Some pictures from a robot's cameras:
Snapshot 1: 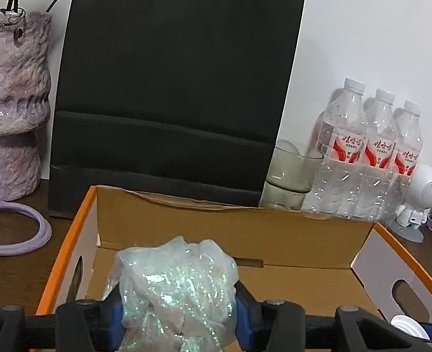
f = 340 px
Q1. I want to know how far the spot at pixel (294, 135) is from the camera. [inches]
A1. 20.8

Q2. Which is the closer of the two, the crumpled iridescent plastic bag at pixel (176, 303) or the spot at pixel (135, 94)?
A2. crumpled iridescent plastic bag at pixel (176, 303)

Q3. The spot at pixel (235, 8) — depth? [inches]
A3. 13.5

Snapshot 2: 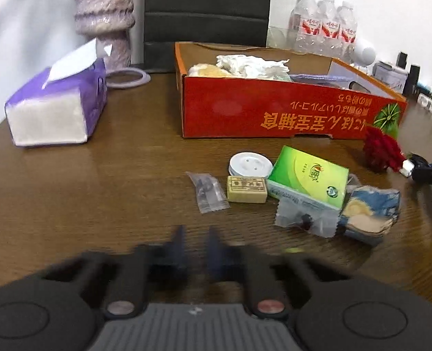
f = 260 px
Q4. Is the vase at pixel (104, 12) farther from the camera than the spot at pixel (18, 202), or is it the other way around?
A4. vase at pixel (104, 12)

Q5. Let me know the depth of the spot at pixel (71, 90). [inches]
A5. 8.7

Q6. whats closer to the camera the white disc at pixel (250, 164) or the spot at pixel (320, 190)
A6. spot at pixel (320, 190)

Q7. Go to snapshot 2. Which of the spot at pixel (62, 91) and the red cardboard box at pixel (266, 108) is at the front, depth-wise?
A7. spot at pixel (62, 91)

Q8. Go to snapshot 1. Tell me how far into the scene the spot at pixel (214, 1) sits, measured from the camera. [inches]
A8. 13.4

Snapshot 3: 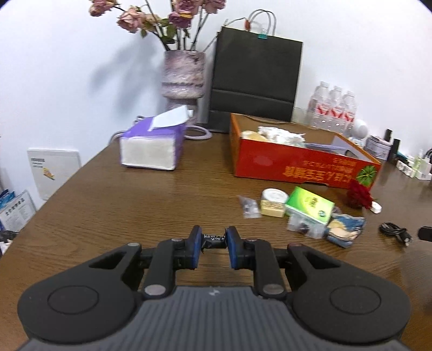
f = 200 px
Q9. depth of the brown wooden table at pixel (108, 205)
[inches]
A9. 9.9

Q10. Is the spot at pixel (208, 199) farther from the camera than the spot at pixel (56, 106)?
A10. No

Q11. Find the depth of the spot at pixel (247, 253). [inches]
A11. 3.8

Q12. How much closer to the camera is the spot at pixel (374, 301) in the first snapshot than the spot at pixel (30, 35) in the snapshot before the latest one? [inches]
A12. 4.5

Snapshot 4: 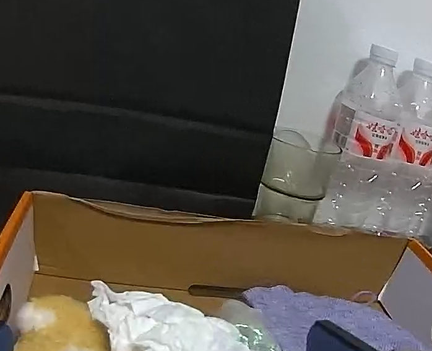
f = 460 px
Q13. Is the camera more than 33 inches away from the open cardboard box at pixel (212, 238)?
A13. No

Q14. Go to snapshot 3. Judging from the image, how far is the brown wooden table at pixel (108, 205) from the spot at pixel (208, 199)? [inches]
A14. 5.7

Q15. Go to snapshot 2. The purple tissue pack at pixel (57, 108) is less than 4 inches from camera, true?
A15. No

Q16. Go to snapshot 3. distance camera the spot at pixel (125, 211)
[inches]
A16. 9.8

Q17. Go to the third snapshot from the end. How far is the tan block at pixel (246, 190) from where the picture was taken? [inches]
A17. 8.0

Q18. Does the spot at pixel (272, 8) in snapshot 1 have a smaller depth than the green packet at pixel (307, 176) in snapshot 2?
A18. No

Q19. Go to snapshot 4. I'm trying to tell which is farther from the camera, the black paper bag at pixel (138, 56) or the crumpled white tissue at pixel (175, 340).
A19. black paper bag

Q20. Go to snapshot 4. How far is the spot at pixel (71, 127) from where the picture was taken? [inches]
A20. 14.8

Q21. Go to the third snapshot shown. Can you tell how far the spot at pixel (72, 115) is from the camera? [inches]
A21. 27.0

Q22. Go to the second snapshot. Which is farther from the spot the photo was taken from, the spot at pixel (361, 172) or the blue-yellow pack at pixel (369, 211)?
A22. spot at pixel (361, 172)

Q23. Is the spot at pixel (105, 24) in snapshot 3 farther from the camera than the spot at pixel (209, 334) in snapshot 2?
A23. Yes

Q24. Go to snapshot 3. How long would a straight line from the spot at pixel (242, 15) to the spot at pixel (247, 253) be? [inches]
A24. 29.0

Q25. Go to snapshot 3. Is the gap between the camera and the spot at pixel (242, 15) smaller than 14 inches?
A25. No

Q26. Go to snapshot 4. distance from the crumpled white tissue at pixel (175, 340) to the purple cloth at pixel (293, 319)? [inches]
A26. 4.6

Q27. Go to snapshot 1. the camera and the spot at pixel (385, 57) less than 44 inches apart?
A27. Yes

